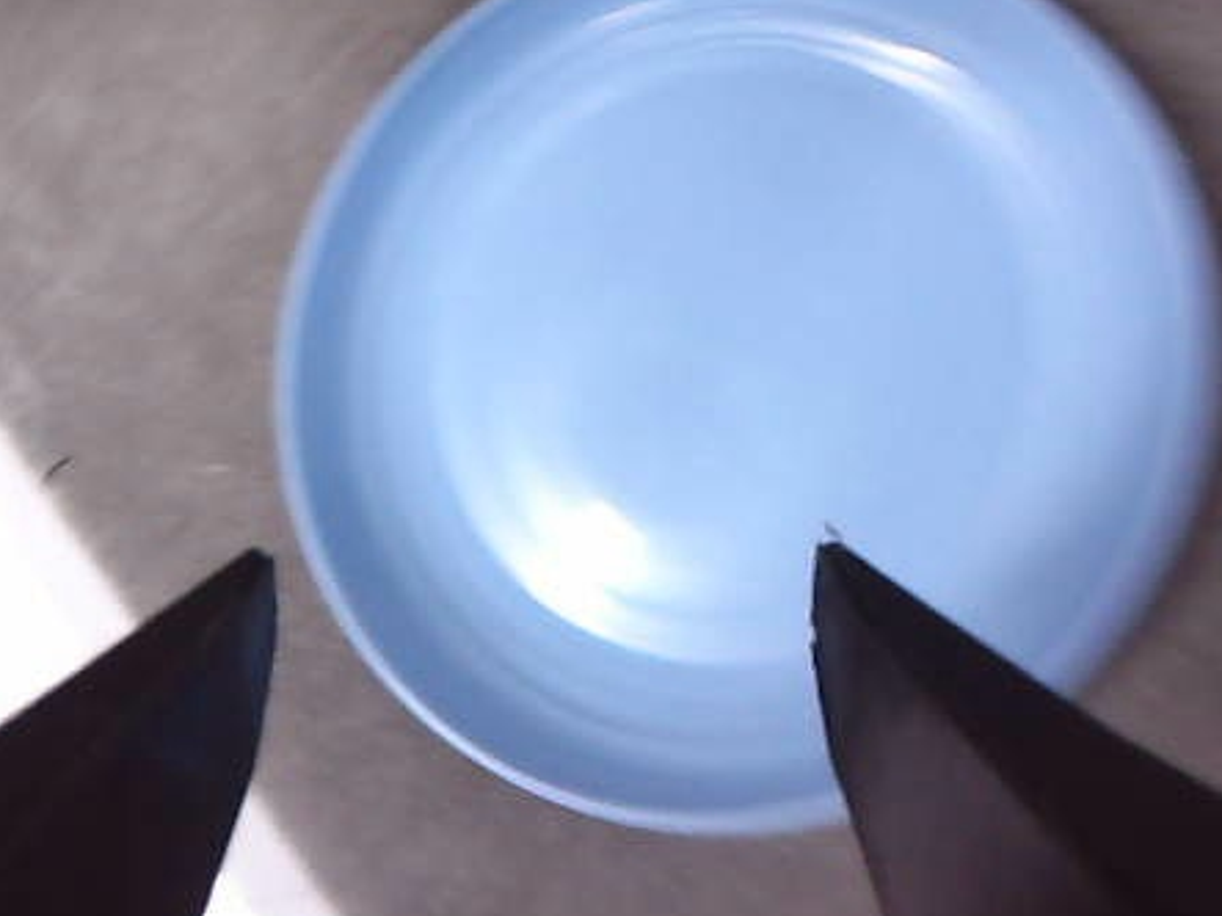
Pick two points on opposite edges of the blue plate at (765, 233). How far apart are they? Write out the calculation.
Physical size ~ 19.8 cm
Opposite edges: (324, 592), (1162, 130)
Size in the image = sqrt((1162 - 324)**2 + (592 - 130)**2) = 957 px
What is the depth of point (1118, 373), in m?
0.246
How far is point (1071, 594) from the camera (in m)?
0.239
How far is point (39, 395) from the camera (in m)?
0.351
